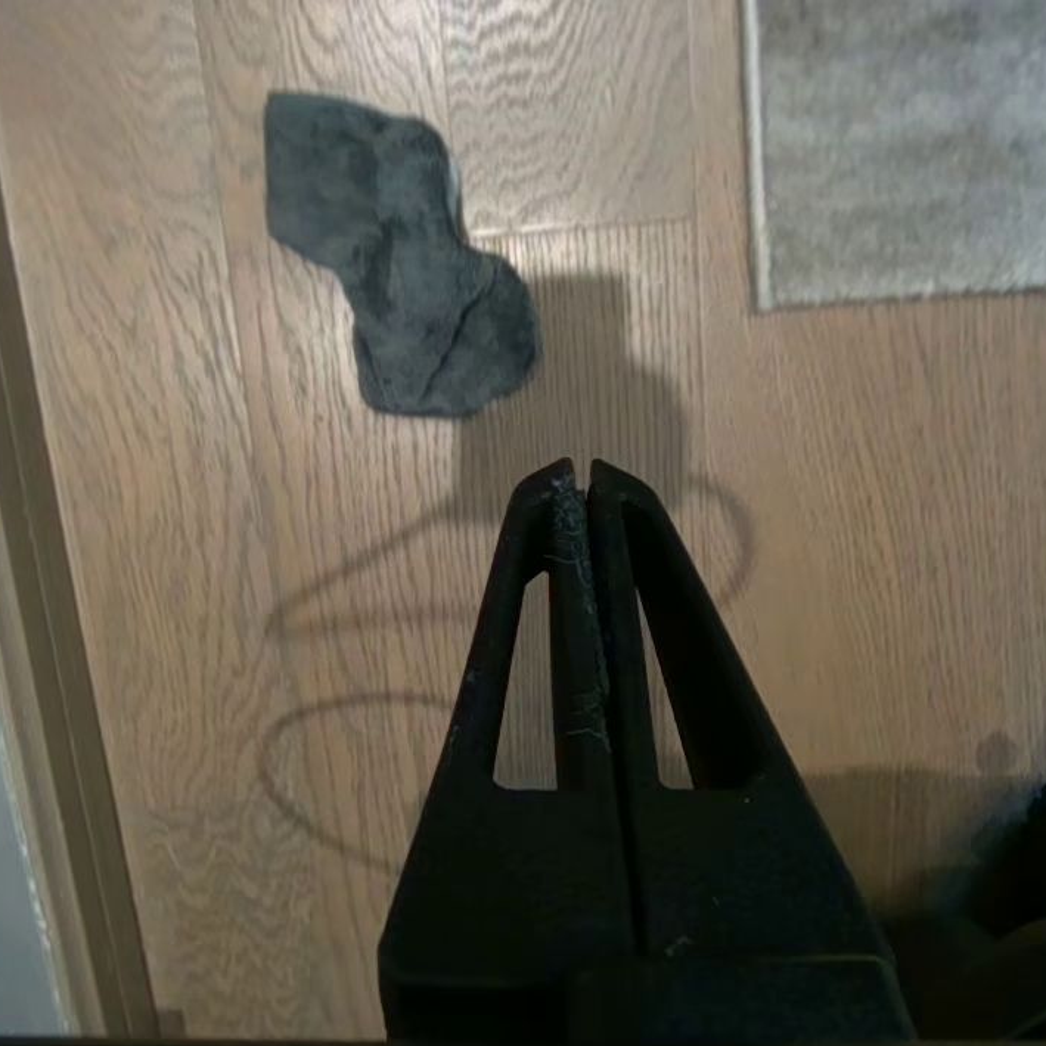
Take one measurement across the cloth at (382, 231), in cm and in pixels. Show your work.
Physical span ~ 17.9 cm
Edge pixels: (304, 92), (482, 410)
Span in pixels = sqrt((482 - 304)**2 + (410 - 92)**2) = 364 px
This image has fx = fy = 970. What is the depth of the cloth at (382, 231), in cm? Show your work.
Distance from the camera = focal length * physical span / span in pixels = 970 * 17.9 / 364 = 47.7 cm
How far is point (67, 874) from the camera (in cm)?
54.2
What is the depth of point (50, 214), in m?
0.52
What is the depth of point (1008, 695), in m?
0.58
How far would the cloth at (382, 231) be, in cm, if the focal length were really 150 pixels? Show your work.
Distance from the camera = focal length * physical span / span in pixels = 150 * 17.9 / 364 = 7.4 cm
